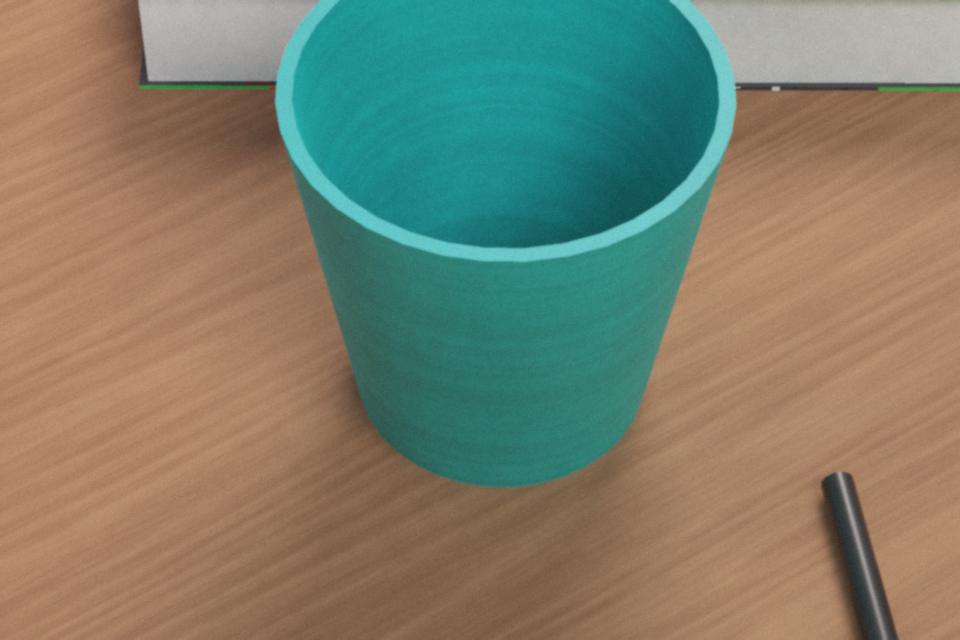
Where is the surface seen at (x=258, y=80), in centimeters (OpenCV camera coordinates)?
(-5.0, -5.4, 61.8)

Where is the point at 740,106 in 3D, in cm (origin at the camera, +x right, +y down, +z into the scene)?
(5.8, -4.7, 61.5)

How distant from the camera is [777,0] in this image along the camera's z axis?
0.599 meters

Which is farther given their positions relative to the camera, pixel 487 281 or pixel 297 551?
pixel 297 551

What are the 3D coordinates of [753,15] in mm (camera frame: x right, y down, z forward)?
(60, -66, 603)

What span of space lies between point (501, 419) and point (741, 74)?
0.131 m

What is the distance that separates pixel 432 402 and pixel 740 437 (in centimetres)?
6.9

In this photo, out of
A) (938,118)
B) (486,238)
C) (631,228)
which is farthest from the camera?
(938,118)

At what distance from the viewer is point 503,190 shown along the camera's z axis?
56.6 cm

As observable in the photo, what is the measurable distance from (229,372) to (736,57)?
137 mm

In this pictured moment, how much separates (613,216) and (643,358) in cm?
4.1

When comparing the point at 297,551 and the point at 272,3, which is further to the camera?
the point at 272,3

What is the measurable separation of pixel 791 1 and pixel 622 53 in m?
0.078

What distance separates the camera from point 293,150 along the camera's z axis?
493 millimetres

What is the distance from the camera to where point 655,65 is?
1.735 feet

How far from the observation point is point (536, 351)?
50.3 cm

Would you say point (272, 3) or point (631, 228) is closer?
point (631, 228)

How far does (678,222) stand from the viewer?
490 millimetres

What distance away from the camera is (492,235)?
574mm

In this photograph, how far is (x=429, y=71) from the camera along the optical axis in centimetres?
54.3

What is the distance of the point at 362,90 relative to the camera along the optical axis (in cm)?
53.4

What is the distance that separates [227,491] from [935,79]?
0.621 feet

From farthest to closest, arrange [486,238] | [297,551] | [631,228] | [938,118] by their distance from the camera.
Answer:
1. [938,118]
2. [486,238]
3. [297,551]
4. [631,228]
